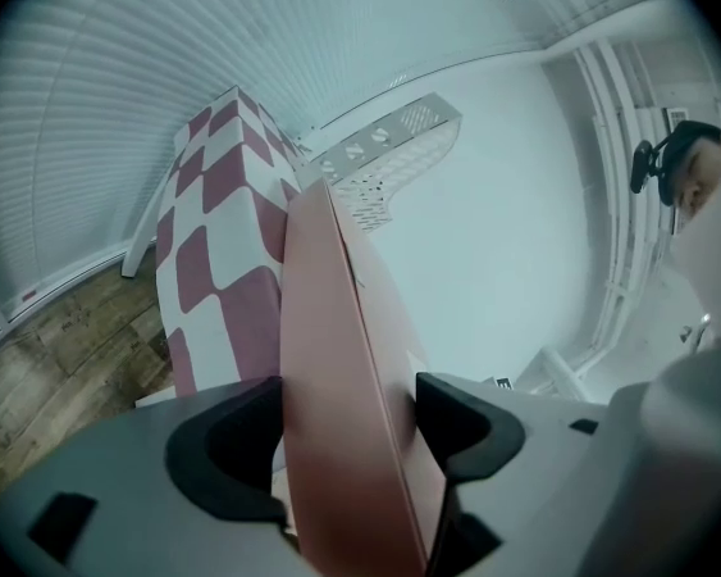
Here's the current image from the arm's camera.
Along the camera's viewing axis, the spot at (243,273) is 136 mm out.
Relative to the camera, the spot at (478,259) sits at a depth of 991 mm.
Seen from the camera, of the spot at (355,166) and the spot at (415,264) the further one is the spot at (415,264).
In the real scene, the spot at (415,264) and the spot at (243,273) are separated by 974 mm, point to point.
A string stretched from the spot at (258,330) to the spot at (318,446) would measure 86 mm.
